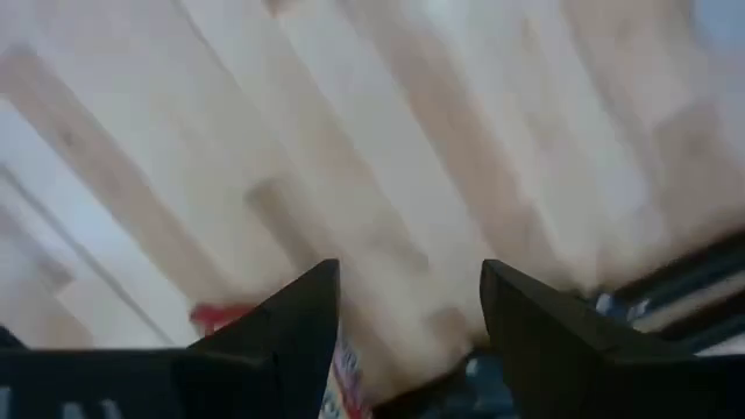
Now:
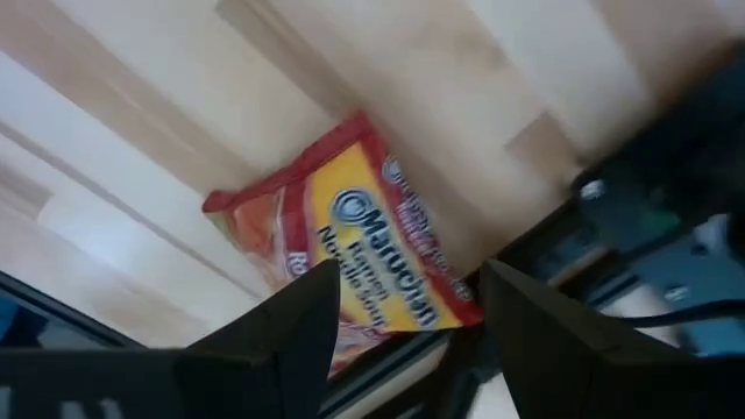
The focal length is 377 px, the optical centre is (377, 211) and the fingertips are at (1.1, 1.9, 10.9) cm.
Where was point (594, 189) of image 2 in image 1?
[471, 369]
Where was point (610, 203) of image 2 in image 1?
[484, 380]
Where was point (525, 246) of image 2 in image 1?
[422, 394]
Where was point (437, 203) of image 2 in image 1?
[364, 345]
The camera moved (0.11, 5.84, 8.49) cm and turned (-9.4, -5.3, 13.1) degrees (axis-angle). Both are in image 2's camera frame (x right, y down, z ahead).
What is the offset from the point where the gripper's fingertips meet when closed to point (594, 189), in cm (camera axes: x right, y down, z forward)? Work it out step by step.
Match in image 1: (471, 369)
Lens distortion: small
Without the rotation = (471, 369) rotated by (9.4, 5.3, -13.1) degrees = (529, 276)
Disparity in y = 276 − 189 = 87 px
Pixels from centre = 276 − 211 = 65 px
Depth = (focal length × move down − pixels from centre × move ahead) / disparity = (377 × 5.84 − 65 × 8.49) / 87 = (2201.68 − 551.85) / 87 = 1649.83 / 87 = 19.0 cm
Right of the camera = (x − centre x) × depth / focal length = (594 − 377) × 19.0 / 377 = 10.9 cm
Down from the camera = (y − centre y) × depth / focal length = (189 − 211) × 19.0 / 377 = -1.1 cm
Offset = (right, down, depth) − fingertips = (10.9, -1.1, 19.0) − (1.1, 1.9, 10.9) = (9.8, -3.0, 8.1) cm
Is that point where the fingertips would close? no
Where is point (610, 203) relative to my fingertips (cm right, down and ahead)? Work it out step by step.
Match in image 1: (484, 380)
Lens distortion: small
Without the rotation = (484, 380) rotated by (9.4, 5.3, -13.1) degrees = (544, 284)
Disparity in y = 284 − 203 = 81 px
Pixels from centre = 284 − 211 = 73 px
Depth = (focal length × move down − pixels from centre × move ahead) / disparity = (377 × 5.84 − 73 × 8.49) / 81 = (2201.68 − 619.77) / 81 = 1581.91 / 81 = 19.5 cm
Right of the camera = (x − centre x) × depth / focal length = (610 − 377) × 19.5 / 377 = 12.1 cm
Down from the camera = (y − centre y) × depth / focal length = (203 − 211) × 19.5 / 377 = -0.4 cm
Offset = (right, down, depth) − fingertips = (12.1, -0.4, 19.5) − (1.1, 1.9, 10.9) = (11.0, -2.3, 8.6) cm
Is that point where the fingertips would close? no
